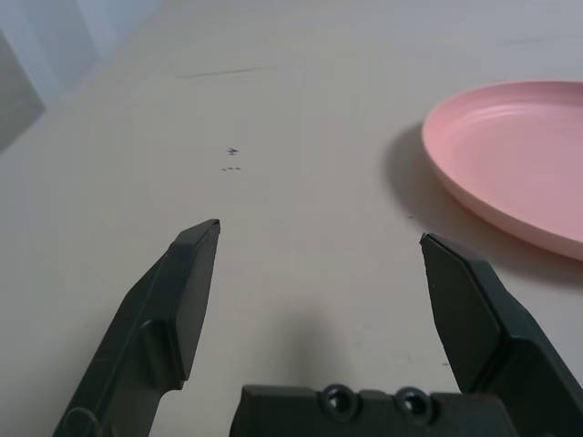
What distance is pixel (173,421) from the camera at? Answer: Estimated at 162 mm.
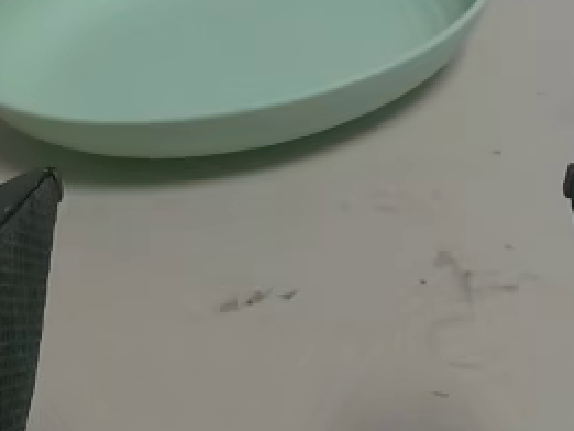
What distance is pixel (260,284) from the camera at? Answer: Estimated at 219 mm.
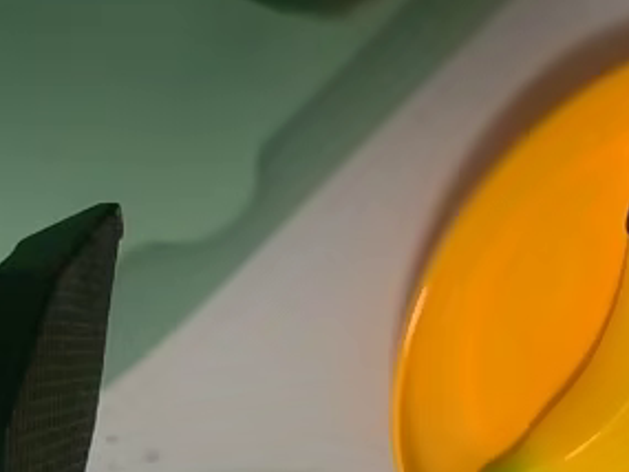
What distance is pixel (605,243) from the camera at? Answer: Estimated at 273 mm.
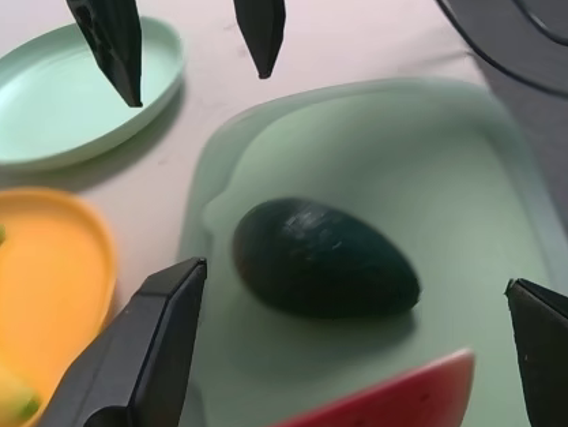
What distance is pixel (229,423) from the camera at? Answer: Estimated at 249 mm.
